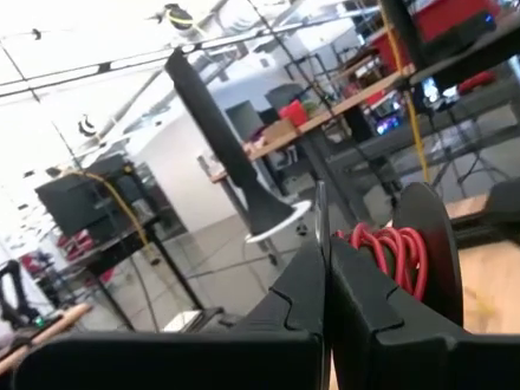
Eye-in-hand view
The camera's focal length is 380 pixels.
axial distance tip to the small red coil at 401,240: 1 cm
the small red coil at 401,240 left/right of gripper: right
